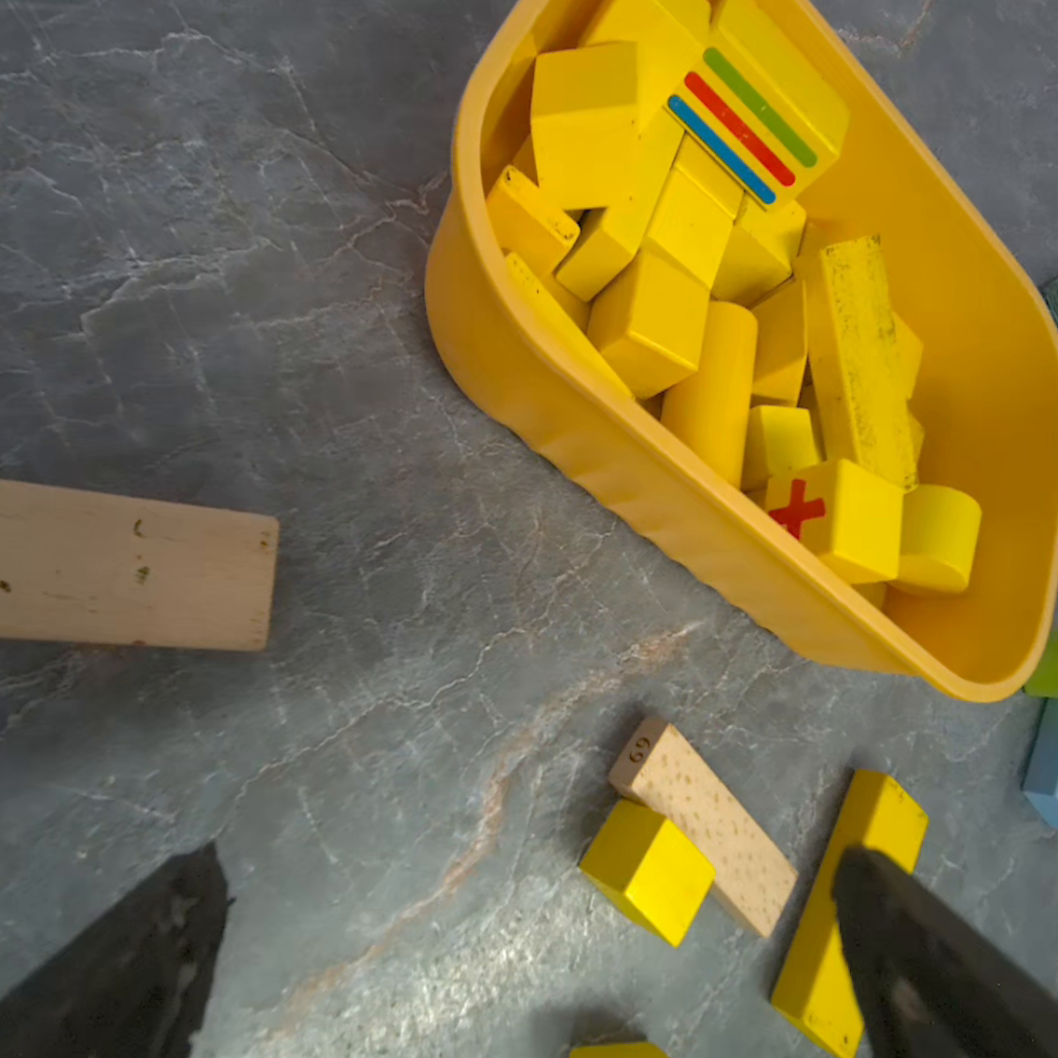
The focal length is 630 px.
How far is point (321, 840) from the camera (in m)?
0.17
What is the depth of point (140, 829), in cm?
15.2
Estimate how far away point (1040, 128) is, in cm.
41.8
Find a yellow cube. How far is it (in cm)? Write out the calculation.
Location: (587, 82)
Edges: (530, 128), (639, 123)
Size in the image = √((639 - 530)² + (128 - 123)²) = 109 px
Actual size ≈ 3.0 cm
Distance from the camera = focal length × actual size / size in the image = 630 × 3.0 / 109 = 17.3 cm
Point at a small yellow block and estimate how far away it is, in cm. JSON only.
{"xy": [643, 862], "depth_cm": 18.1}
